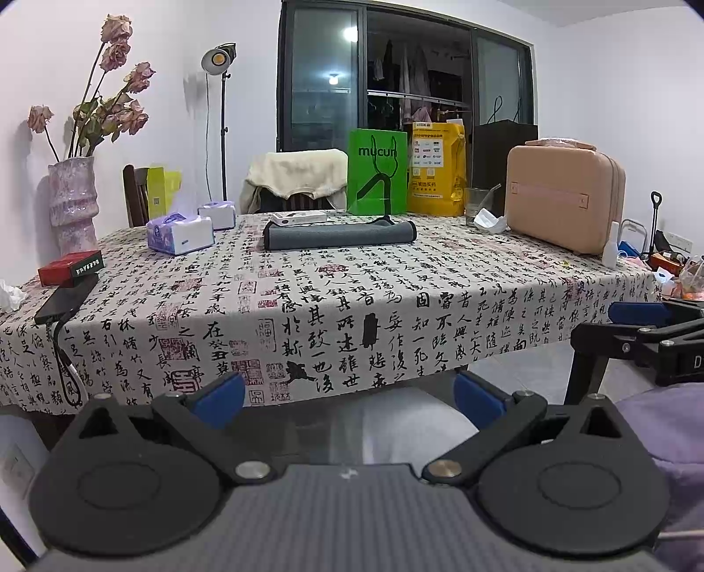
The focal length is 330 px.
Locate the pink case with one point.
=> (566, 203)
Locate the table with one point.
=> (308, 308)
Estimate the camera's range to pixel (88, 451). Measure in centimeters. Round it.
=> 5 cm.
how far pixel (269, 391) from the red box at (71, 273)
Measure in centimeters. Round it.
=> 41 cm.
